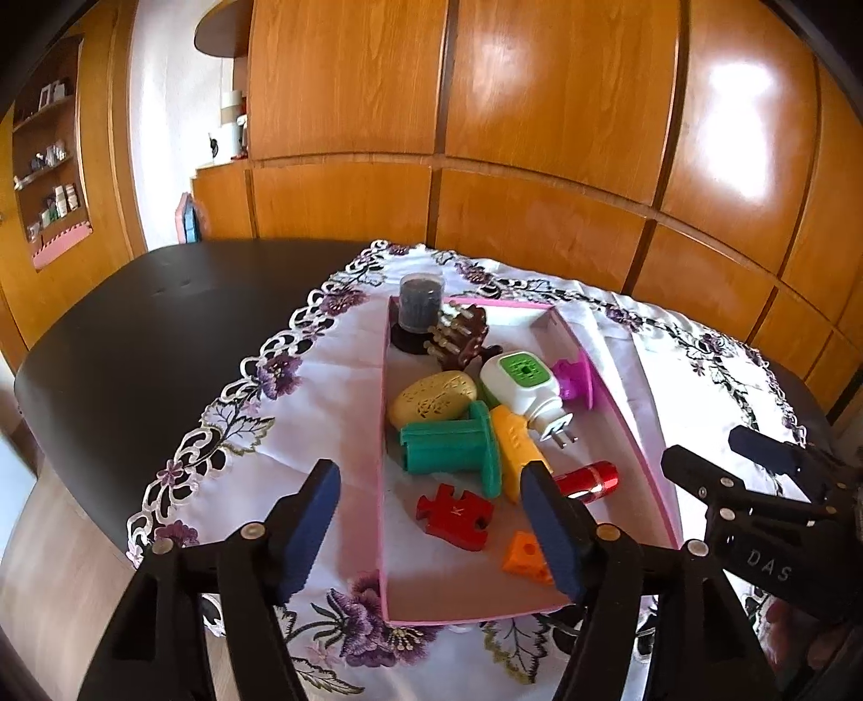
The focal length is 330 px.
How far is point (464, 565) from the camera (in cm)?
17.7
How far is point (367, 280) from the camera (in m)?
0.430
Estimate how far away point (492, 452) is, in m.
0.201
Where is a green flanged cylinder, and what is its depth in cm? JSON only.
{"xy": [453, 447], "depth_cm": 20.4}
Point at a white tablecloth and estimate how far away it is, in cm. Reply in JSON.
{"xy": [335, 421], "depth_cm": 25.5}
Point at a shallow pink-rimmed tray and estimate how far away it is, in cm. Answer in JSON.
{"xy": [539, 604], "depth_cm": 15.7}
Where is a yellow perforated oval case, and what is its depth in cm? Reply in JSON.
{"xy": [434, 399], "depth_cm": 23.8}
